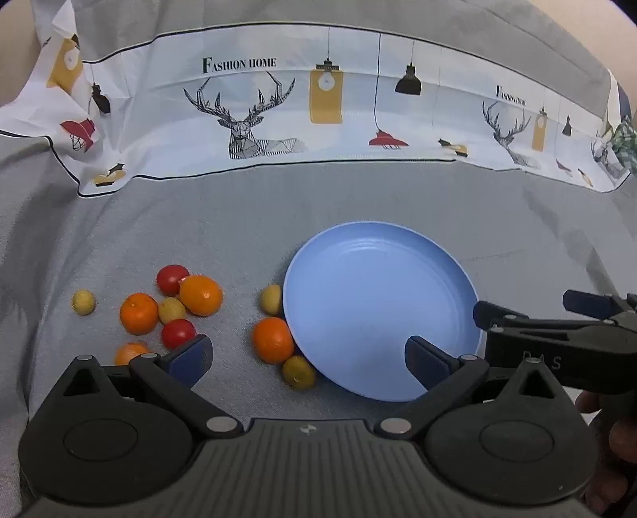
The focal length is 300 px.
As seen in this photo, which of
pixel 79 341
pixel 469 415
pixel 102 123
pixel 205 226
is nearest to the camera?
pixel 469 415

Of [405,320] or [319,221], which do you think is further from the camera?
[319,221]

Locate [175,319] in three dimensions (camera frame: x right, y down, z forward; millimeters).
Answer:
(-117, 45, 236)

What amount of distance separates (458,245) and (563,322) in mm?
249

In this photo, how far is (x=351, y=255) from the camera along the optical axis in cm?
31.7

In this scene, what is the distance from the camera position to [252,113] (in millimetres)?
472

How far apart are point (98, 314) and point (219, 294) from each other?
0.14 meters

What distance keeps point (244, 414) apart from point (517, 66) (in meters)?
0.86

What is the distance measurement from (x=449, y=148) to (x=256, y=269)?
434 mm

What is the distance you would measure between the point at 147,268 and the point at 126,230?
0.07 metres

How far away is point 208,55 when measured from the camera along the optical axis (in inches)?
14.72

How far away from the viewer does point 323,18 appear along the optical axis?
376 millimetres

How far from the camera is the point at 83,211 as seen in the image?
1.080ft

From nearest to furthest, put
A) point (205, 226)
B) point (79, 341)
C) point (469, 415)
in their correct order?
point (469, 415), point (79, 341), point (205, 226)

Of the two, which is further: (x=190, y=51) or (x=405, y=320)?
(x=190, y=51)

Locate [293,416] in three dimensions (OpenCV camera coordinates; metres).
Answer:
(-0.014, 0.120, 0.219)

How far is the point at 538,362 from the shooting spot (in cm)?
7.4

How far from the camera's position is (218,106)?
0.45m

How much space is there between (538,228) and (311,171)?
40.4 centimetres

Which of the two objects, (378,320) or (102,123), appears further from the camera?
(102,123)

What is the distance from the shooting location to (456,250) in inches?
13.76

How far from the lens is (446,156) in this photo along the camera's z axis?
0.48 meters

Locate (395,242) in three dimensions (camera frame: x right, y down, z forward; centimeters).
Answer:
(10.0, -2.9, 33.7)
